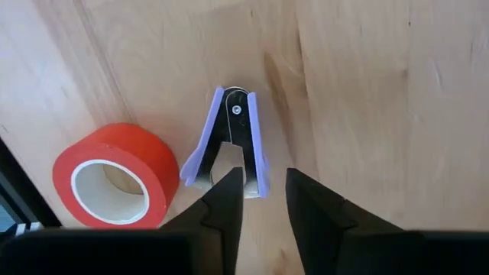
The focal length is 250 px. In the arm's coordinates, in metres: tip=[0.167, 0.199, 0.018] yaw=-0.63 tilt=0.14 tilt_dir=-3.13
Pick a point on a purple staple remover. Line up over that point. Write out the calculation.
Purple staple remover: at (229, 138)
Spot straight below the gripper: (268, 167)
Error right in the picture: about -0.019 m
Error up in the picture: about 0.011 m
Picture right, in the arm's axes = (cos(yaw), sin(yaw)) = (cos(-0.63), sin(-0.63)) = (0.808, -0.589)
Picture up, in the arm's axes = (-sin(yaw), cos(yaw)) = (0.589, 0.808)
Move = error right * picture right + error up * picture up = -0.019 * (0.808, -0.589) + 0.011 * (0.589, 0.808) = (-0.009, 0.020) m
New position = tip + move = (0.167, 0.199) + (-0.009, 0.020) = (0.158, 0.219) m
Distance to move = sqrt((-0.009)^2 + 0.020^2) = 0.022 m
Lined up to begin with (within 0.02 m)? 0.022 >= 0.02, so no
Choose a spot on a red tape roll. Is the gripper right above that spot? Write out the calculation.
Red tape roll: at (114, 175)
Spot straight below the gripper: (268, 167)
Error right in the picture: about -0.093 m
Error up in the picture: about -0.023 m
Picture right, in the arm's axes = (cos(yaw), sin(yaw)) = (cos(-0.63), sin(-0.63)) = (0.808, -0.589)
Picture up, in the arm's axes = (-sin(yaw), cos(yaw)) = (0.589, 0.808)
Move = error right * picture right + error up * picture up = -0.093 * (0.808, -0.589) + (-0.023) * (0.589, 0.808) = (-0.089, 0.036) m
New position = tip + move = (0.167, 0.199) + (-0.089, 0.036) = (0.078, 0.235) m
Distance to move = sqrt((-0.089)^2 + 0.036^2) = 0.096 m
Lined up (within 0.02 m)? 0.096 >= 0.02, so no
